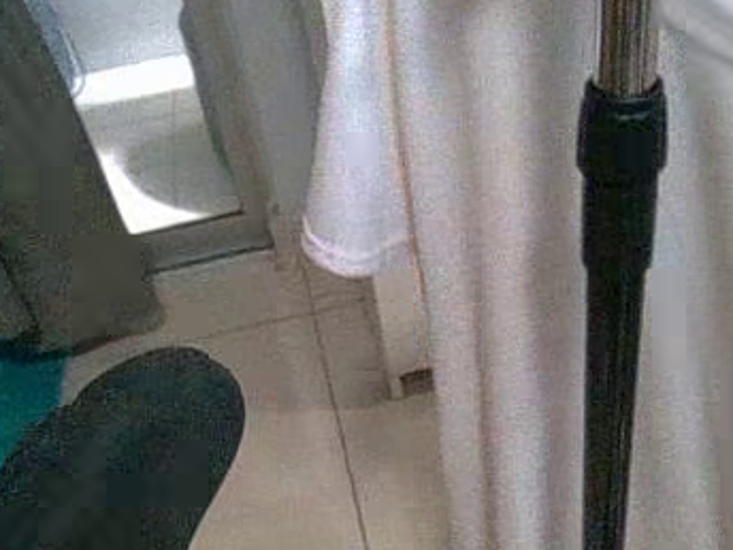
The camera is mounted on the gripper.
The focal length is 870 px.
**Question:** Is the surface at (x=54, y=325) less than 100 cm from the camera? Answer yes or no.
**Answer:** no

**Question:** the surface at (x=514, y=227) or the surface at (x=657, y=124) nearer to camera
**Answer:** the surface at (x=657, y=124)

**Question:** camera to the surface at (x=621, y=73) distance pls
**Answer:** 32.0 cm

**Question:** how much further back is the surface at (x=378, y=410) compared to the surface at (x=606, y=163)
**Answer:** 81.9 cm

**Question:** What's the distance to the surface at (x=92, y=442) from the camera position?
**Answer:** 7.9 cm

